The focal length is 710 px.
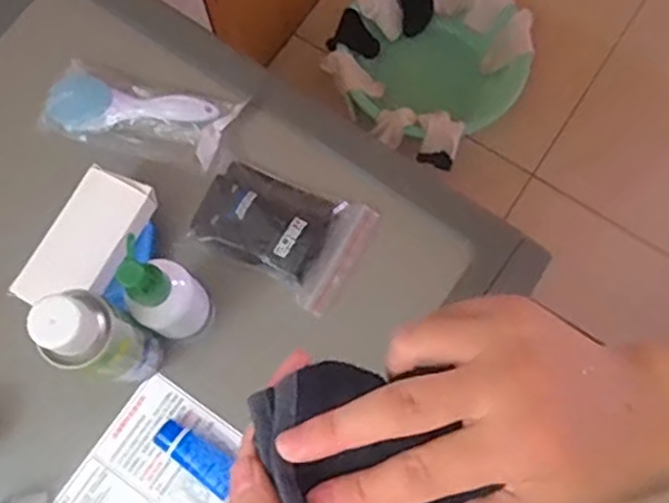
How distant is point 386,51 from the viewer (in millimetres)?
1519

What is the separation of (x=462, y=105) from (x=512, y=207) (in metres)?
0.244

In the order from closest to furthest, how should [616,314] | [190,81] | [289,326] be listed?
1. [289,326]
2. [190,81]
3. [616,314]

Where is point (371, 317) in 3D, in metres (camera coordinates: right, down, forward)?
(0.030, 0.053, 0.576)

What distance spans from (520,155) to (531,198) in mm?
91

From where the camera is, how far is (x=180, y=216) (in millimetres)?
593

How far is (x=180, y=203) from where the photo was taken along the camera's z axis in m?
0.594

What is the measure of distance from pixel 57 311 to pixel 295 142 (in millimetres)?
272

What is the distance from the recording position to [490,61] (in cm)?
145.9

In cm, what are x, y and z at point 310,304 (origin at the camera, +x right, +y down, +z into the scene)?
(-1.9, 4.3, 57.5)

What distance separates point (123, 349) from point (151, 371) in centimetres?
7.4

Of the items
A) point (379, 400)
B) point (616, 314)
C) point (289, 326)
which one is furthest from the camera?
point (616, 314)

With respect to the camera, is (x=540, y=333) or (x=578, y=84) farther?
(x=578, y=84)

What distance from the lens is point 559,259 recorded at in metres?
1.390

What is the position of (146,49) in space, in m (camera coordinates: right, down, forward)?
(-0.171, -0.183, 0.649)

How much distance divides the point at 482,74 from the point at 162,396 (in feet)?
3.654

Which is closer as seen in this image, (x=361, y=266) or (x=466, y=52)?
(x=361, y=266)

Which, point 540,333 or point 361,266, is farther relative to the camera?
point 361,266

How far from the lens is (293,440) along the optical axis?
0.264 meters

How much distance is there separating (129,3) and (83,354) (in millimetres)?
355

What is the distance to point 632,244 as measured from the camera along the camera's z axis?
137.6cm

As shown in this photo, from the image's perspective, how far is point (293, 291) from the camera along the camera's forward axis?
22.65 inches

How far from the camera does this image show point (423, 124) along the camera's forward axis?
4.456ft
